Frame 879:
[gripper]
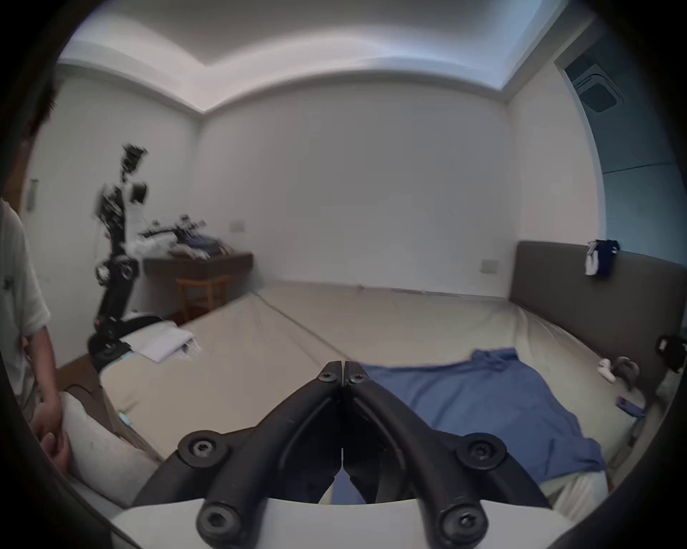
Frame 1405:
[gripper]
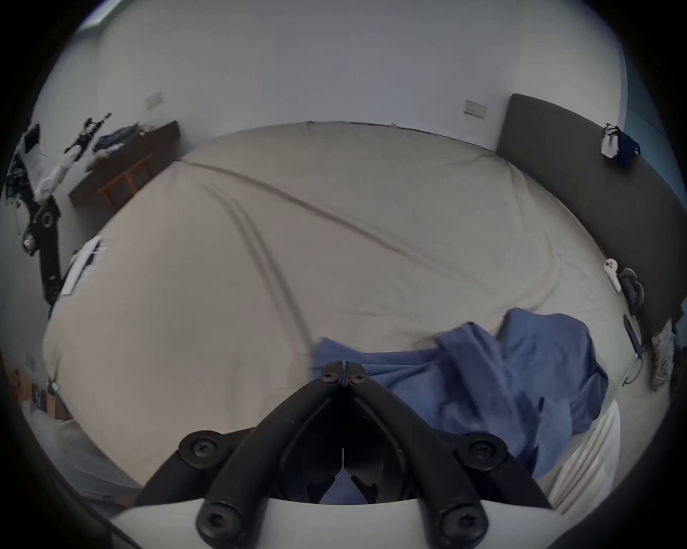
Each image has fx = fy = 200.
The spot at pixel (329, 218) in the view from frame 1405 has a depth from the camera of 0.3 m.
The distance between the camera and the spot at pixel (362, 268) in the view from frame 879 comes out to 1.6 m.
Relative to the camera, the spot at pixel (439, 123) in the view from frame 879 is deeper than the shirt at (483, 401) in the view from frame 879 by 0.8 m.
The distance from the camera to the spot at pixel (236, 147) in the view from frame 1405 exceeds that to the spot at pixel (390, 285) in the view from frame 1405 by 0.4 m.
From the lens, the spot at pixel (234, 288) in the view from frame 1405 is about 0.2 m away.
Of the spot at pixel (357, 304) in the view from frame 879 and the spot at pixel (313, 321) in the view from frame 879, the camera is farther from the spot at pixel (357, 304) in the view from frame 879.
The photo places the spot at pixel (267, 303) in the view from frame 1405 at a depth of 0.2 m.
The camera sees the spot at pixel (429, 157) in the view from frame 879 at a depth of 1.3 m.
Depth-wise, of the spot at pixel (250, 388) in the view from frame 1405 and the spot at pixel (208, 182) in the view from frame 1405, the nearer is the spot at pixel (250, 388) in the view from frame 1405.
